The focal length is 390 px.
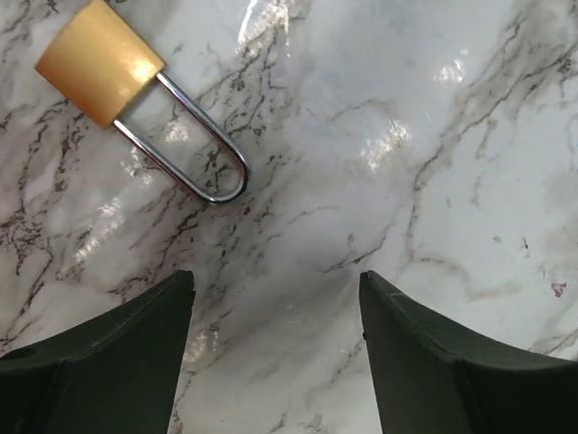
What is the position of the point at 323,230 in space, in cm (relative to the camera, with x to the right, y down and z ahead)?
(1.4, 0.5, 15.5)

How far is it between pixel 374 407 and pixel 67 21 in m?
0.198

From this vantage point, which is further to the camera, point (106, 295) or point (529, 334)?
point (529, 334)

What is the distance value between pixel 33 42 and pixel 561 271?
226mm

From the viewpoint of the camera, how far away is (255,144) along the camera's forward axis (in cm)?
14.3

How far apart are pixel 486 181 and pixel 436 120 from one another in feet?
0.111

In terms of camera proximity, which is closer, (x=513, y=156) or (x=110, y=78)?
(x=110, y=78)

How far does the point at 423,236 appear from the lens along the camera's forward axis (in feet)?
0.528

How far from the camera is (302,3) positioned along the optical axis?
13.3cm

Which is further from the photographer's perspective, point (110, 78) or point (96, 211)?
point (96, 211)

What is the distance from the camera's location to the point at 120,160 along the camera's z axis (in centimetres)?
14.0

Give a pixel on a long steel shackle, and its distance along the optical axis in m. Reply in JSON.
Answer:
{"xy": [100, 60], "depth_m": 0.119}

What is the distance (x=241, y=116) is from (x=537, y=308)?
158 millimetres

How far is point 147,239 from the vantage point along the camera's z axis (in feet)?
0.486

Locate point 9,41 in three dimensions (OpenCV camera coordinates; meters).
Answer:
(-0.089, -0.056, 0.126)

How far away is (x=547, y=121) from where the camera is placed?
153 millimetres

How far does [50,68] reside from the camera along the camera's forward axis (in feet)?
0.388

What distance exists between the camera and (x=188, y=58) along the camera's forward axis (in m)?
0.133
